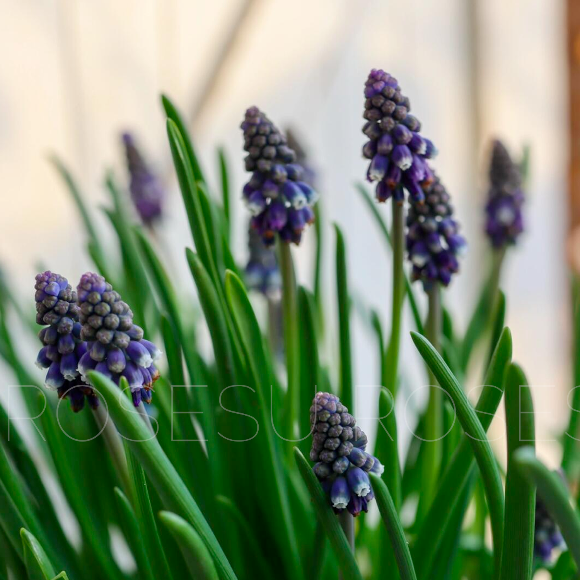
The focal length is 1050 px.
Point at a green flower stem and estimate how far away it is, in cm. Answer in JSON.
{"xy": [433, 409], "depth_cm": 31.8}
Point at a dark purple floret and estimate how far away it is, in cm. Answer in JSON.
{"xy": [61, 340], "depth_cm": 24.0}
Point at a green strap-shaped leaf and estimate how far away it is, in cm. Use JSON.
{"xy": [474, 440], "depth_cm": 23.8}
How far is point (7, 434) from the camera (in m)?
0.280
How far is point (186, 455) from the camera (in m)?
0.300
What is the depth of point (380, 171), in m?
0.273
